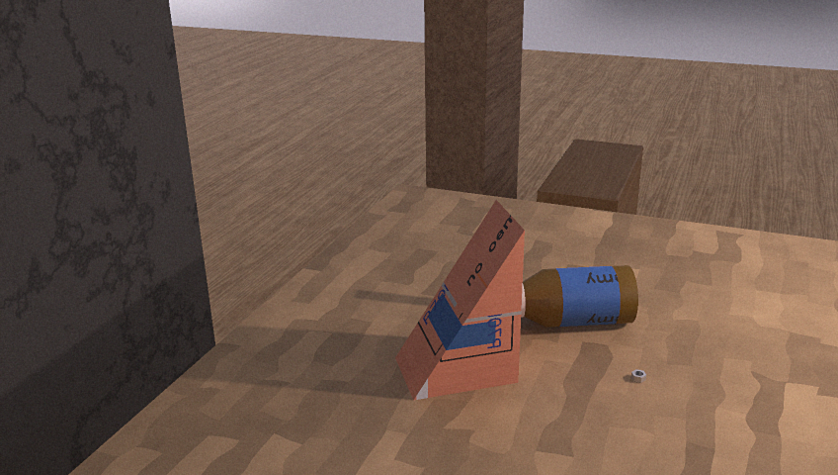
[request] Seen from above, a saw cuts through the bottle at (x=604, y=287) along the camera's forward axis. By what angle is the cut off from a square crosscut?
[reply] 4 deg
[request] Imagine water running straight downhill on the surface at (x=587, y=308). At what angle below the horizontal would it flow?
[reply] 85 deg
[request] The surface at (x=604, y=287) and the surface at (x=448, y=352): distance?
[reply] 16 cm
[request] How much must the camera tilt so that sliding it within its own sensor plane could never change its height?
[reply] 65 deg
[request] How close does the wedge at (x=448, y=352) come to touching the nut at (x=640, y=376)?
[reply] 9 cm
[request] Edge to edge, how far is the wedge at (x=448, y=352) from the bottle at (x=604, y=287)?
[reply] 2 cm
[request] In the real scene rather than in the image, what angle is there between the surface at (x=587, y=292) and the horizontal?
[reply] 54 deg
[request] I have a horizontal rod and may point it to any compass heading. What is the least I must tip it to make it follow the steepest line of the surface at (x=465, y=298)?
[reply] 57 deg
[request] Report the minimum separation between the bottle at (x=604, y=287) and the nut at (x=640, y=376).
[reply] 6 cm
